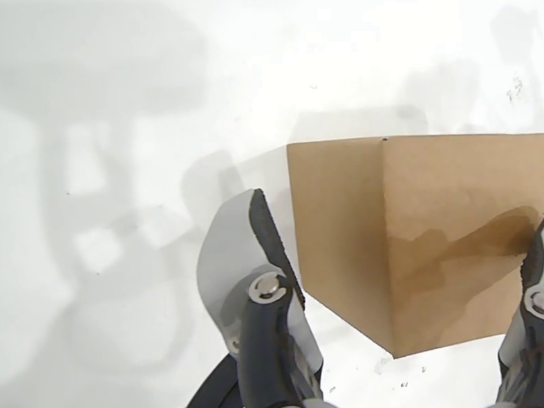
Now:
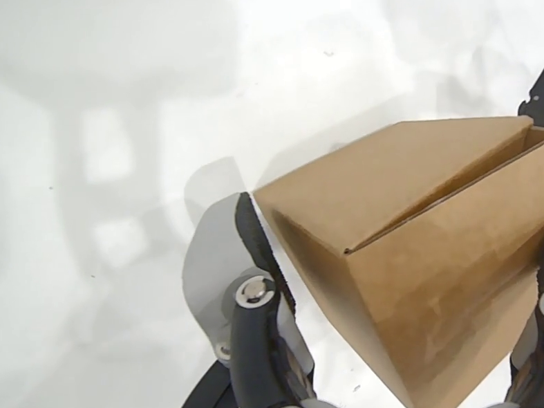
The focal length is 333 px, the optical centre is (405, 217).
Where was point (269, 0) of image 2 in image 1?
[264, 42]
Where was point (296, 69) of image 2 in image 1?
[285, 99]
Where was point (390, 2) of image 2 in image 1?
[366, 45]
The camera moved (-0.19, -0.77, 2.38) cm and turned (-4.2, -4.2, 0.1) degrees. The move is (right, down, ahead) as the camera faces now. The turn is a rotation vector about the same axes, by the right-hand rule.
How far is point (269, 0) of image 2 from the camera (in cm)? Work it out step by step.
Match in image 1: (264, 42)
Lens distortion: too large to triangulate
Depth ≈ 12.3 cm
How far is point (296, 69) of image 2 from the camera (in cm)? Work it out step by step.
Match in image 1: (285, 99)
Lens distortion: small
Without the rotation = (285, 99) rotated by (4.2, 4.2, -0.1) degrees = (309, 74)
Parallax in x = 309 - 296 = 13 px
Pixels from centre = 309 - 405 = -96 px
Depth = (focal length × move right - pixels from centre × move ahead) / parallax = (333 × (-0.19) - (-96) × 2.38) / 13 = (-63.27 - (-228.48)) / 13 = 165.21 / 13 = 12.7 cm
